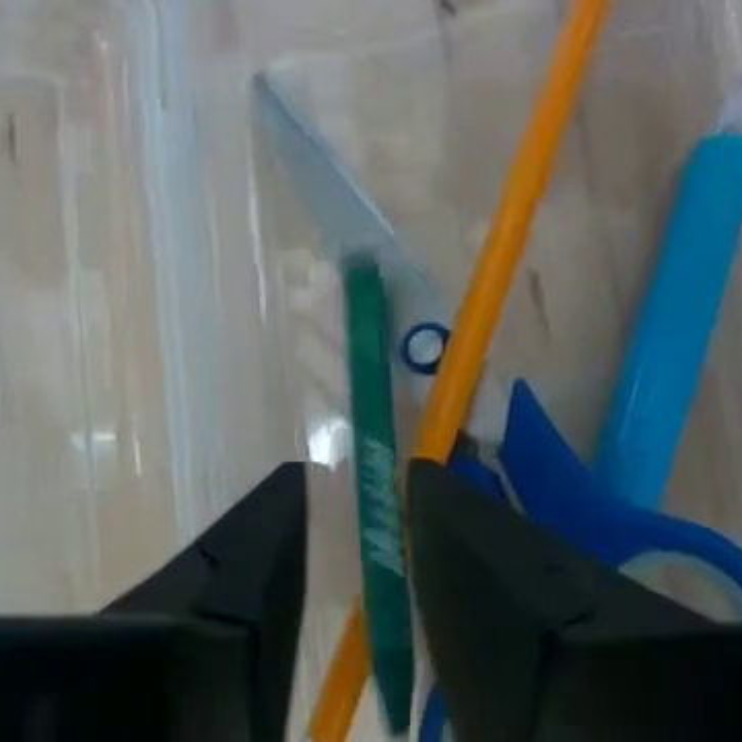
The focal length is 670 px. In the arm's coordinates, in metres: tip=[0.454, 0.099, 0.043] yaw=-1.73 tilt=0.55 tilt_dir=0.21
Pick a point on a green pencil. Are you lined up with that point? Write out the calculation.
Green pencil: pixel (369, 475)
Spot straight below the gripper: (377, 492)
Error right in the image: about -0.002 m
Error up in the image: about 0.004 m
Image right, in the arm's axes = (cos(yaw), sin(yaw)) = (cos(-1.73), sin(-1.73)) = (-0.159, -0.987)
Image up, in the arm's axes = (-sin(yaw), cos(yaw)) = (0.987, -0.159)
Move = error right * image right + error up * image up = -0.002 * (-0.159, -0.987) + 0.004 * (0.987, -0.159) = (0.004, 0.001) m
Target = tip + move = (0.454, 0.099) + (0.004, 0.001) = (0.458, 0.100) m
Length of the move = sqrt(0.004^2 + 0.001^2) = 0.004 m
Lined up (within 0.02 m)? 0.004 < 0.02, so yes
